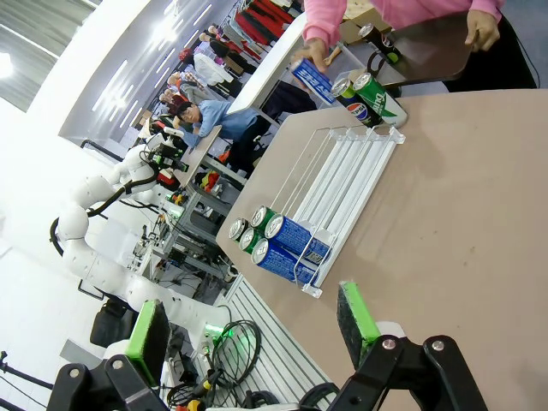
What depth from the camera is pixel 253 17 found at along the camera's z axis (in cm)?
353.7

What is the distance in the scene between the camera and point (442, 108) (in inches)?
21.56

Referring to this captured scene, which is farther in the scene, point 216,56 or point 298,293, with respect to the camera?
point 216,56

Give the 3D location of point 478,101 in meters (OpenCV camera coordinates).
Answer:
(0.386, -0.210, 0.473)

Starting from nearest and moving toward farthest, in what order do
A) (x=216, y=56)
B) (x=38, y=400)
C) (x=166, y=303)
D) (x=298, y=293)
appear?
(x=298, y=293)
(x=166, y=303)
(x=38, y=400)
(x=216, y=56)

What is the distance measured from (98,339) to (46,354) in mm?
1147

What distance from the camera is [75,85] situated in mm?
3498

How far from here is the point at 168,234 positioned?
9.072 ft

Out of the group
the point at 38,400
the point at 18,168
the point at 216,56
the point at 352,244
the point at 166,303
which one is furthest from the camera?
the point at 216,56

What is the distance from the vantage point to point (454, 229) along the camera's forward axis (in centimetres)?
41.9

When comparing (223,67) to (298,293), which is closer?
(298,293)

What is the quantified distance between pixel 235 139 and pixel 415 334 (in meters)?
2.613

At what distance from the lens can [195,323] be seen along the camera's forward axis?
1035mm

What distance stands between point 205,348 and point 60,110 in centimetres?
414.7

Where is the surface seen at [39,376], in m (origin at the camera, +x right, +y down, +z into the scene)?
(-2.832, 1.978, 2.582)

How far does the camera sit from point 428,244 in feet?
1.467

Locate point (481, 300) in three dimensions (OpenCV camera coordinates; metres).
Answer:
(0.270, 0.114, 0.331)

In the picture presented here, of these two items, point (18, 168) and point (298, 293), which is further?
point (18, 168)

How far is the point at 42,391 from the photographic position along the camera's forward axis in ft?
6.996

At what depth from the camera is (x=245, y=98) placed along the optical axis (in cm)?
233.0

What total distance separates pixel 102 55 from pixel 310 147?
420.9cm

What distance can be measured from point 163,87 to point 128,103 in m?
0.760

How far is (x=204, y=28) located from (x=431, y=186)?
224.72 inches
